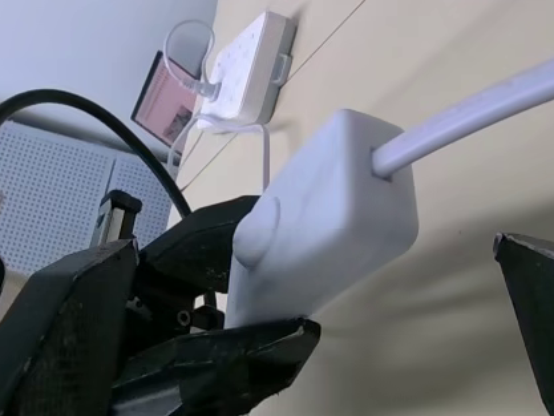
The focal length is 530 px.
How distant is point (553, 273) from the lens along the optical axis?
0.08 meters

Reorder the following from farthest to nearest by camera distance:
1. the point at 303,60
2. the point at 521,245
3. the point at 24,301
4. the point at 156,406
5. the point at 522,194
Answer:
the point at 303,60
the point at 522,194
the point at 156,406
the point at 521,245
the point at 24,301

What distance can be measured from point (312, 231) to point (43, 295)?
0.05 meters

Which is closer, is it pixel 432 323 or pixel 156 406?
pixel 156 406

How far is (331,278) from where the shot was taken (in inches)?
3.96

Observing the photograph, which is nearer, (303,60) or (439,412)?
(439,412)

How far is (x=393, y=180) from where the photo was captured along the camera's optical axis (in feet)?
0.31

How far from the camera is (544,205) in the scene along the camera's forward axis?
0.15m

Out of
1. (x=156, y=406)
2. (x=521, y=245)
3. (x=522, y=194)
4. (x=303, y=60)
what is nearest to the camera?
(x=521, y=245)

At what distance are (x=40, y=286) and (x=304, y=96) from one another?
0.30m

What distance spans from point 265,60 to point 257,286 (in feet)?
1.08

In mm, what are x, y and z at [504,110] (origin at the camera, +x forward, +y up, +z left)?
(83, 15, -35)

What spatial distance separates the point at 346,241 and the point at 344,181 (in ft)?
0.03

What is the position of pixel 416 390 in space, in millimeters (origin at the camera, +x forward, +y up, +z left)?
(177, -61, -47)

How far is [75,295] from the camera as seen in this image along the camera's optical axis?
2.79 inches

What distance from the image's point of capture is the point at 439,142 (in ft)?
0.28

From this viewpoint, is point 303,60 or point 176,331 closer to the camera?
point 176,331

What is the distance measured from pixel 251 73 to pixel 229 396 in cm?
33.4

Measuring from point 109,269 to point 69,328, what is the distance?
0.02m

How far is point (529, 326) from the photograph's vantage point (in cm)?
9.0

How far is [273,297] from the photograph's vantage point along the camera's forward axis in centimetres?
11.1

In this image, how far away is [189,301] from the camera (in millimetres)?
178

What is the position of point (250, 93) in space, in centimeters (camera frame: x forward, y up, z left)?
(41.4, 9.0, 2.1)
